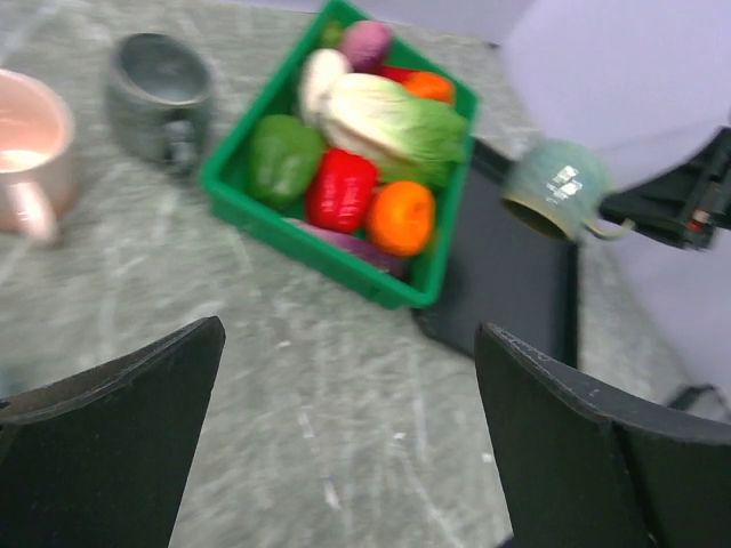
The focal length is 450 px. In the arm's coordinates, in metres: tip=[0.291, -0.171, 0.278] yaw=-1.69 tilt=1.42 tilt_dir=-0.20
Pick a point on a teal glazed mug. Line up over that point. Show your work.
Teal glazed mug: at (556, 185)
Going straight down, the gripper lands at: (211, 446)
Error right in the image ≈ 0.271 m
Error up in the image ≈ 0.250 m
Image right, in the arm's axes = (cos(yaw), sin(yaw)) = (cos(-1.69), sin(-1.69)) = (-0.119, -0.993)
Image up, in the arm's axes = (-sin(yaw), cos(yaw)) = (0.993, -0.119)
Move = error right × image right + error up × image up = 0.271 × (-0.119, -0.993) + 0.250 × (0.993, -0.119) = (0.216, -0.299) m
New position = tip + move = (0.291, -0.171) + (0.216, -0.299) = (0.507, -0.470) m
Length of the move = √(0.216² + (-0.299)²) = 0.369 m
Lined up before moving (within 0.02 m)? 0.369 ≥ 0.02, so no
